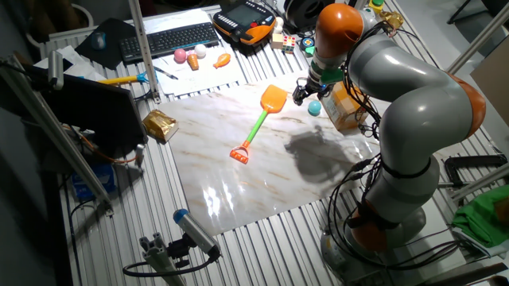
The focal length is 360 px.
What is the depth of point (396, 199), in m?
0.867
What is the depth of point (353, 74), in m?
0.892
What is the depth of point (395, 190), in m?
0.855
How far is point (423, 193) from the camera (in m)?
0.834
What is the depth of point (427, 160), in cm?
76.5
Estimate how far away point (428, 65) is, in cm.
80.2
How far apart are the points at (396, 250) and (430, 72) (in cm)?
47.8
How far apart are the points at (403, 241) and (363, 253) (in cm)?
10.8
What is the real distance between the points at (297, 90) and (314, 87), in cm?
6.1
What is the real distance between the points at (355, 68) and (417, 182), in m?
0.302
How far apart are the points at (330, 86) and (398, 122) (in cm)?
58.8
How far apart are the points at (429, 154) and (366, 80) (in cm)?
22.3
